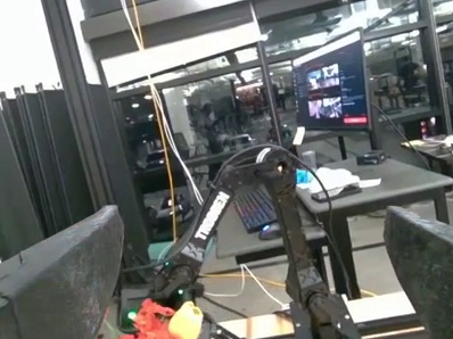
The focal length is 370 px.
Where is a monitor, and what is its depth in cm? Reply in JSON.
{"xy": [330, 82], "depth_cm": 131.2}
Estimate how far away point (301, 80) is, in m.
1.54
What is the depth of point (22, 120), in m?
2.47
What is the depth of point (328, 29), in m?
3.49
